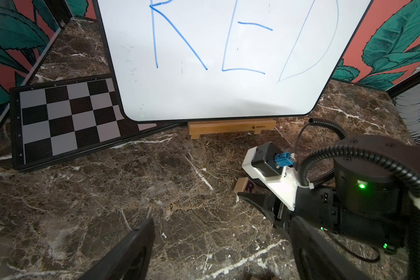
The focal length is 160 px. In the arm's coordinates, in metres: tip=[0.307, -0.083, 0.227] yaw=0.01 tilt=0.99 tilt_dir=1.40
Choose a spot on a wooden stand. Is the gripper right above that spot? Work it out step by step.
Wooden stand: at (230, 125)
Going straight down, the gripper lands at: (187, 226)
Offset right in the picture ~ 0.063 m
Offset up in the picture ~ 0.164 m
Picture right, in the arm's axes = (cos(yaw), sin(yaw)) = (cos(0.01), sin(0.01)) = (1.000, 0.010)
Picture up, in the arm's axes = (-sin(yaw), cos(yaw)) = (-0.010, 1.000)
Move = offset right * picture right + offset up * picture up = 0.063 * (1.000, 0.010) + 0.164 * (-0.010, 1.000) = (0.061, 0.165) m
New position = tip + move = (0.307, -0.083) + (0.061, 0.165) = (0.368, 0.082) m
Length of the move = sqrt(0.061**2 + 0.165**2) = 0.176 m
Lined up (within 0.02 m)? 0.176 >= 0.02, so no
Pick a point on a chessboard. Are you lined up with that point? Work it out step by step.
Chessboard: at (65, 118)
Going straight down, the gripper lands at: (187, 226)
Offset right in the picture ~ -0.223 m
Offset up in the picture ~ 0.151 m
Picture right, in the arm's axes = (cos(yaw), sin(yaw)) = (cos(0.01), sin(0.01)) = (1.000, 0.010)
Picture up, in the arm's axes = (-sin(yaw), cos(yaw)) = (-0.010, 1.000)
Move = offset right * picture right + offset up * picture up = -0.223 * (1.000, 0.010) + 0.151 * (-0.010, 1.000) = (-0.225, 0.149) m
New position = tip + move = (0.307, -0.083) + (-0.225, 0.149) = (0.082, 0.066) m
Length of the move = sqrt((-0.225)**2 + 0.149**2) = 0.270 m
Lined up (within 0.02 m)? 0.270 >= 0.02, so no
